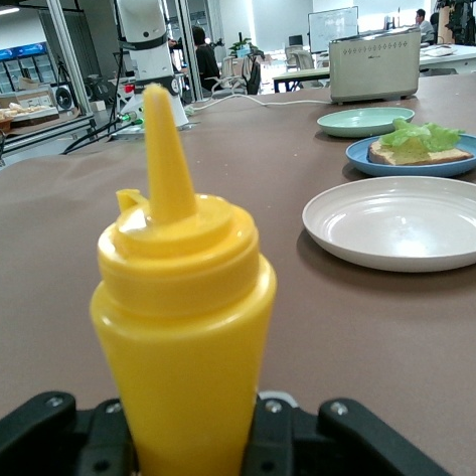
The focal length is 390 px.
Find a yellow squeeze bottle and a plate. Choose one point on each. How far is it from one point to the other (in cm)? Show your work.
Yellow squeeze bottle: pixel (181, 300), depth ≈ 8.1 cm
Plate: pixel (410, 223), depth ≈ 40.1 cm
Difference across the image ≈ 18.5 cm
Depth difference = 40.1 - 8.1 = 32.0 cm
Straight-line distance = √(difference across the image² + depth difference²) = √(18.5² + 32.0²) = 37.0 cm
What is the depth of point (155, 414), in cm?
9.3
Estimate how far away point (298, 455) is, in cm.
10.4
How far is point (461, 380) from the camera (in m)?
0.223
